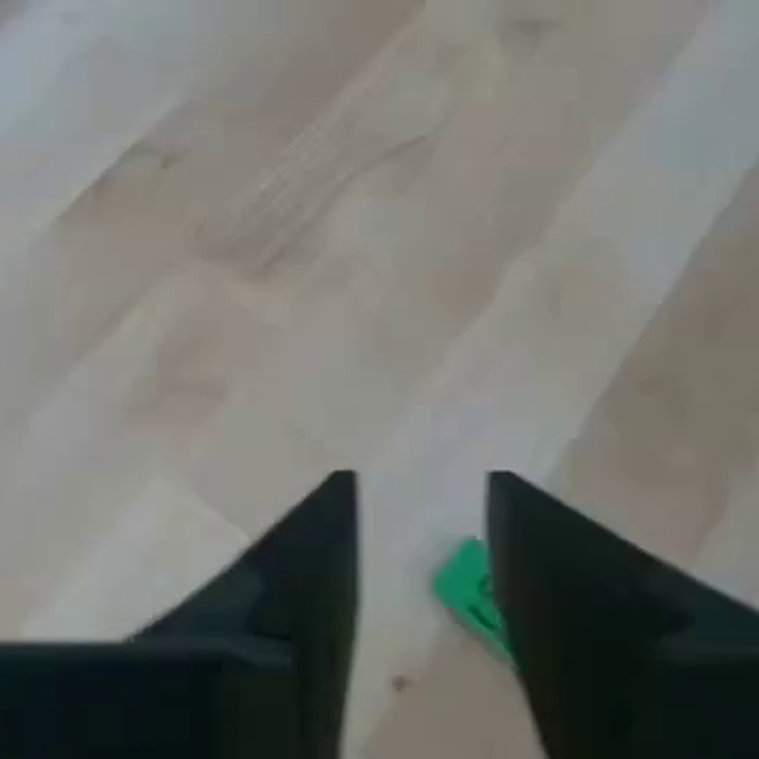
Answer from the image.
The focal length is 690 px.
In the wrist camera's image, what's the vertical gap between the small green eraser at (464, 589) and the gripper's pointing direction?
A) up 60 millimetres B) down 60 millimetres
B
Is the gripper going to be short of the small green eraser at (464, 589) even after moving 110 millimetres in the direction it points?
A) Yes B) No
B
Is the small green eraser at (464, 589) leftward or rightward of the gripper?
A) left B) right
B
